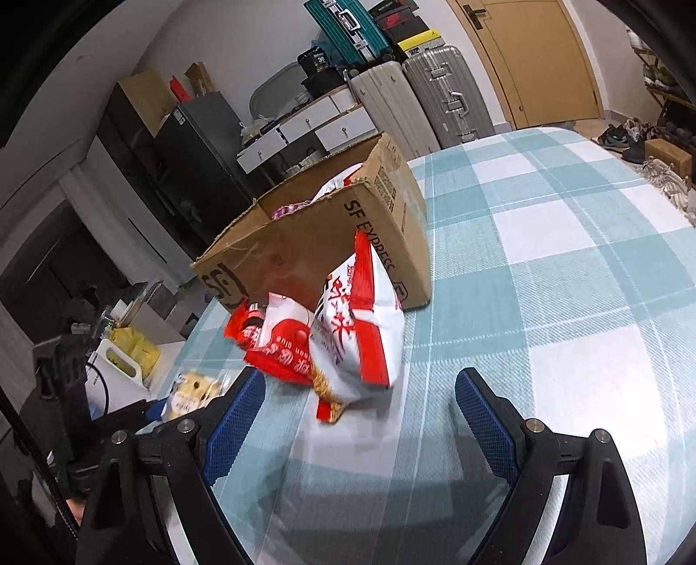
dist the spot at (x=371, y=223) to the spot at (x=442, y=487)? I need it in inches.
Straight line: 5.7 inches.
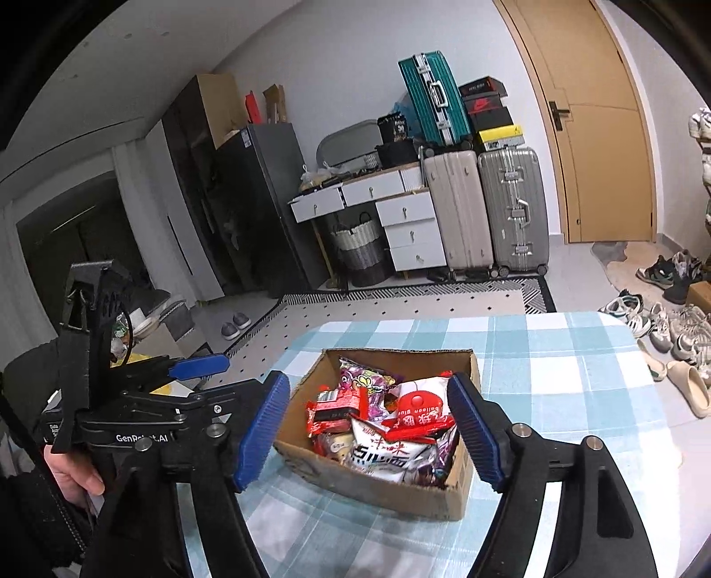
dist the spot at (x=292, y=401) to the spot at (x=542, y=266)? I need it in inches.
Straight line: 62.9 inches.
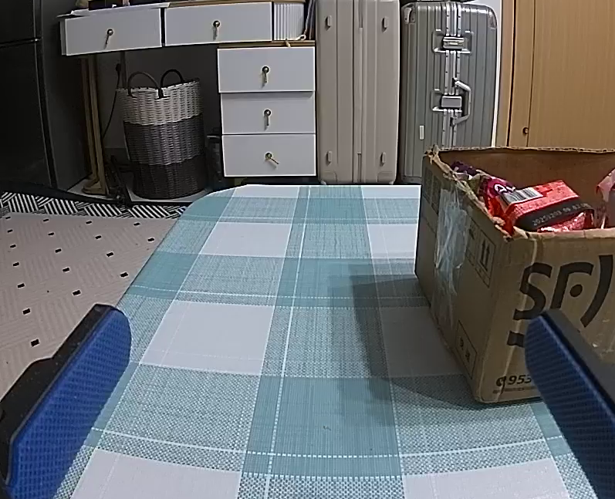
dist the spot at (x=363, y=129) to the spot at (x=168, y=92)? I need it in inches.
Straight line: 28.9 inches.
